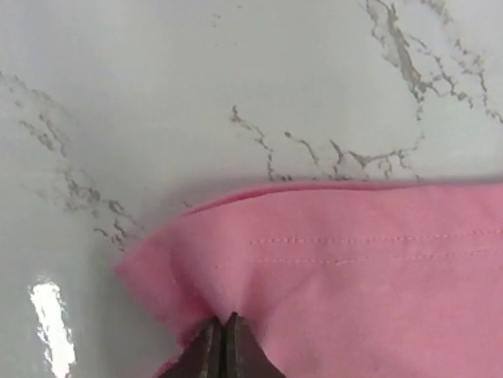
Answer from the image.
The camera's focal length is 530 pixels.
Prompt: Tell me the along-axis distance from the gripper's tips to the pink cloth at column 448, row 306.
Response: 1.0 centimetres.

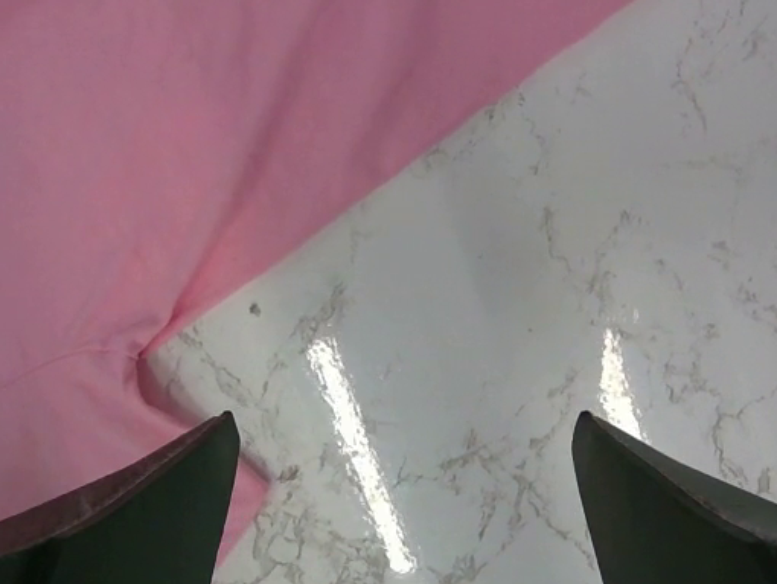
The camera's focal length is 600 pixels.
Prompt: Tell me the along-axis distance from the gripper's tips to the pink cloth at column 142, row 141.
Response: 17.9 centimetres.

